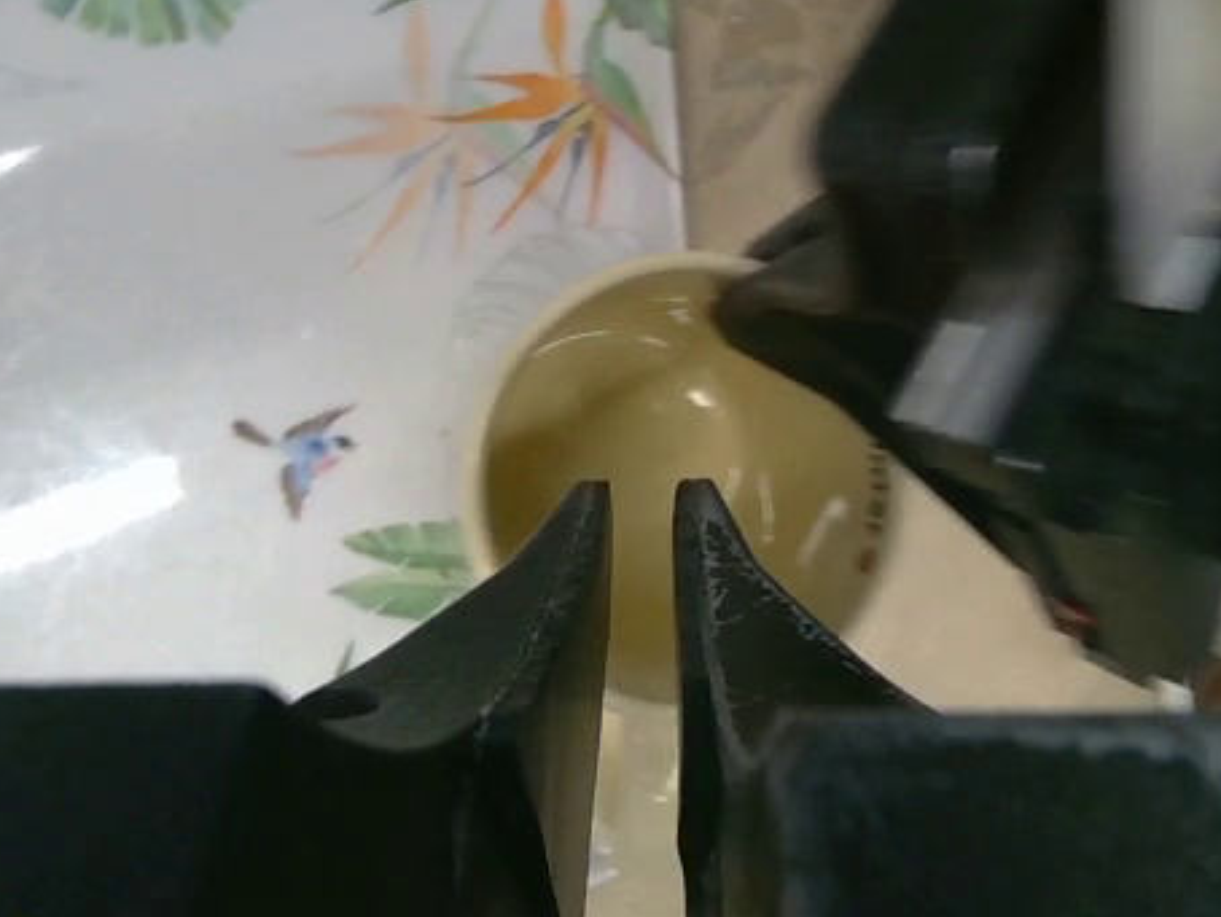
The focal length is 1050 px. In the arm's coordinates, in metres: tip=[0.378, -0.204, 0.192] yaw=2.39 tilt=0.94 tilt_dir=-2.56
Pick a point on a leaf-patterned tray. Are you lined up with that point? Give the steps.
Leaf-patterned tray: pixel (243, 100)
Where the gripper would land if lowered straight down: (494, 451)
Offset right in the image ≈ -0.070 m
Offset up in the image ≈ 0.095 m
Image right, in the arm's axes = (cos(yaw), sin(yaw)) = (cos(2.39), sin(2.39)) = (-0.731, 0.683)
Image up, in the arm's axes = (-sin(yaw), cos(yaw)) = (-0.683, -0.731)
Move = offset right × image right + offset up × image up = -0.070 × (-0.731, 0.683) + 0.095 × (-0.683, -0.731) = (-0.014, -0.117) m
New position = tip + move = (0.378, -0.204) + (-0.014, -0.117) = (0.364, -0.321) m
Length of the move = √((-0.014)² + (-0.117)²) = 0.118 m
Lined up (within 0.02 m)? 0.118 ≥ 0.02, so no
